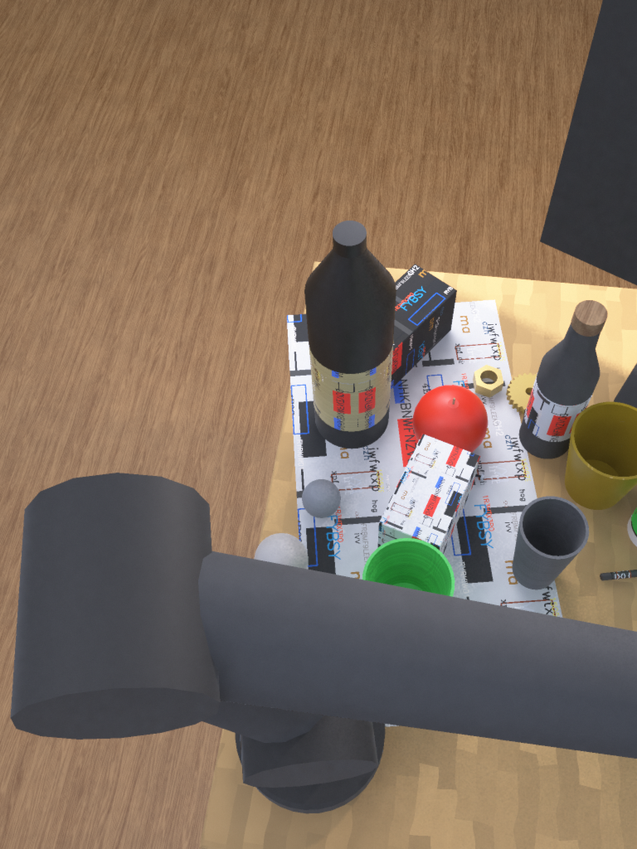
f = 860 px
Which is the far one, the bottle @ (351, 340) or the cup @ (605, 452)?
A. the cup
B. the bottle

A

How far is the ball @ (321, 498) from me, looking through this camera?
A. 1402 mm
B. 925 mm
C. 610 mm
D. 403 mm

B

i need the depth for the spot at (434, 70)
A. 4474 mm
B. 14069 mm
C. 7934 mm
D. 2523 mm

D

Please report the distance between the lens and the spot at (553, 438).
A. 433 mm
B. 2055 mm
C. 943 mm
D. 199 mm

C

